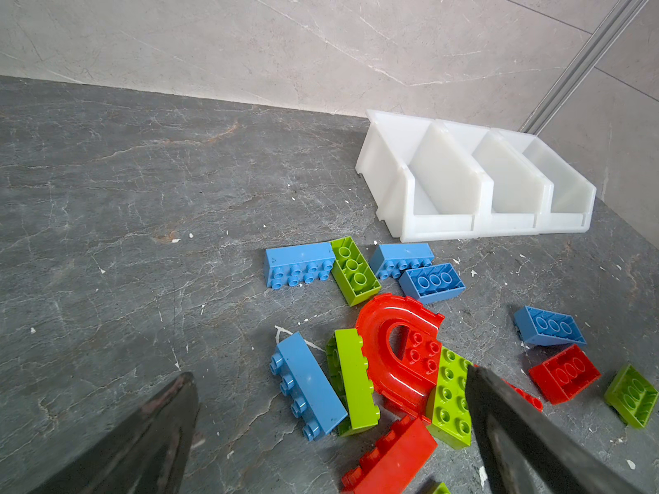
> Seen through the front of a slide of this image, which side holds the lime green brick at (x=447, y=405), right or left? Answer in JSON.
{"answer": "right"}
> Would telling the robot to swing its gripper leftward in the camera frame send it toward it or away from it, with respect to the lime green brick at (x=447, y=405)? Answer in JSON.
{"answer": "away from it"}
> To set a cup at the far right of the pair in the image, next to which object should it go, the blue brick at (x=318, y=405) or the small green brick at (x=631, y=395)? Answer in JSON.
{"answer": "the small green brick"}
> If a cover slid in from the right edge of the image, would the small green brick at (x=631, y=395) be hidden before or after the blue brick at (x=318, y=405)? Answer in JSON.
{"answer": "before"}
